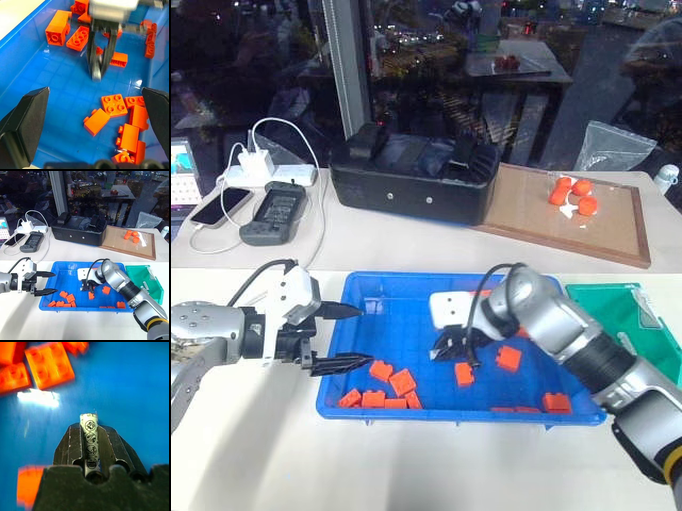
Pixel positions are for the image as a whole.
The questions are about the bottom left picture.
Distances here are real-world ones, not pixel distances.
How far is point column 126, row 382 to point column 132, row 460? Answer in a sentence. The actual distance between point column 126, row 382 and point column 132, row 460 is close to 7.3 cm.
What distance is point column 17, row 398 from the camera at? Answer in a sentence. Relative to the camera, point column 17, row 398 sits at a depth of 10.7 cm.
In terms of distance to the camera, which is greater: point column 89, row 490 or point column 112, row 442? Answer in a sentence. Of the two, point column 89, row 490 and point column 112, row 442, the farther is point column 112, row 442.
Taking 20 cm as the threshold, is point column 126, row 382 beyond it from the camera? no
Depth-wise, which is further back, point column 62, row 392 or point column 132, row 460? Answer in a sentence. Seen from the camera, of point column 62, row 392 and point column 132, row 460 the further one is point column 62, row 392.
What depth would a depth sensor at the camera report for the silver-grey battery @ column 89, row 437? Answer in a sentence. The depth of the silver-grey battery @ column 89, row 437 is 10.5 cm.
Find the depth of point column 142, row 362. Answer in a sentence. The distance from the camera to point column 142, row 362 is 11.9 cm.
